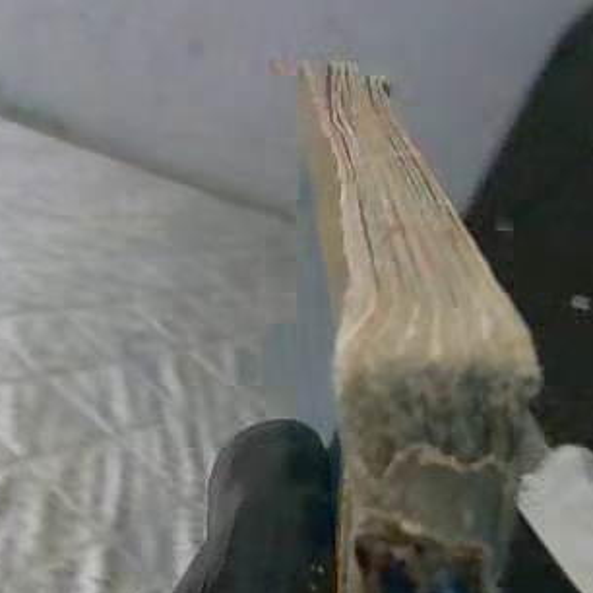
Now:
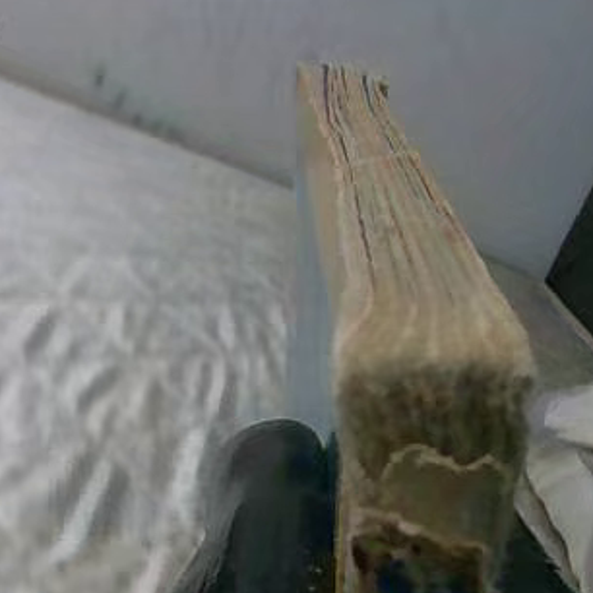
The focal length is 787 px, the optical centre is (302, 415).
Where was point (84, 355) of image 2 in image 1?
out of view
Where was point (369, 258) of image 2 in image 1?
moved
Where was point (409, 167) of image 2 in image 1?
on the gripper
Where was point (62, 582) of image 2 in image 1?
out of view
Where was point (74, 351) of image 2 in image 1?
out of view
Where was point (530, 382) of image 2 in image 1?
on the gripper
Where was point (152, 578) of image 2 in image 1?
out of view
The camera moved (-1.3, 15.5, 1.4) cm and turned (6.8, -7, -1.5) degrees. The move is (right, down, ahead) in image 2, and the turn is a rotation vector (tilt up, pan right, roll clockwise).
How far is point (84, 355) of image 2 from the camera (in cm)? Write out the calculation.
In image 1: out of view, so can't triangulate
Depth ≈ 60.3 cm
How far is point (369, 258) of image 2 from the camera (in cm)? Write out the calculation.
In image 1: it moved, so can't triangulate
Depth ≈ 7.7 cm
